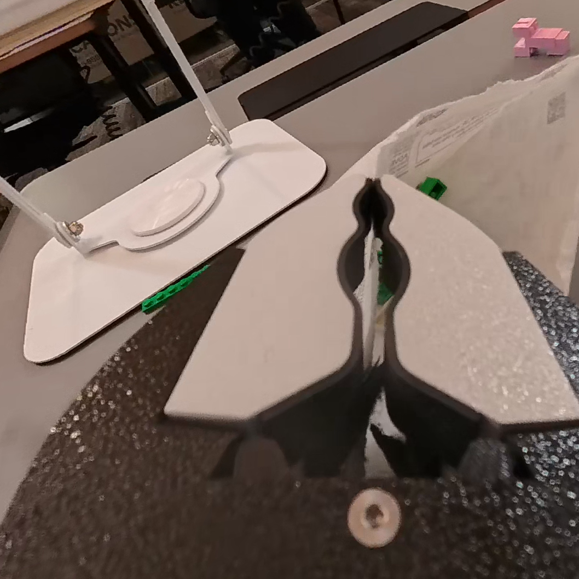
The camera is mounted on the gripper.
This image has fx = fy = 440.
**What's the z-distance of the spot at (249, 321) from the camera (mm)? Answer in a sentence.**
Looking through the camera, the spot at (249, 321) is about 84 mm away.

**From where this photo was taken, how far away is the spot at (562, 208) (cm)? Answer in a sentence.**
The spot at (562, 208) is at a depth of 13.6 cm.

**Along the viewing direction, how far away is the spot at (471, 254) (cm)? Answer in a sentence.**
The spot at (471, 254) is at a depth of 8.9 cm.

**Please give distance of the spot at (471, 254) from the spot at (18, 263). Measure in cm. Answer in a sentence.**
In the real scene, the spot at (471, 254) and the spot at (18, 263) are separated by 42.9 cm, point to point.

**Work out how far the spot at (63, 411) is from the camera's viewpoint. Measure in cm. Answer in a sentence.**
The estimated depth of the spot at (63, 411) from the camera is 27.2 cm.

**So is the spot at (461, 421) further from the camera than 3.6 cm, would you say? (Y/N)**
Y.

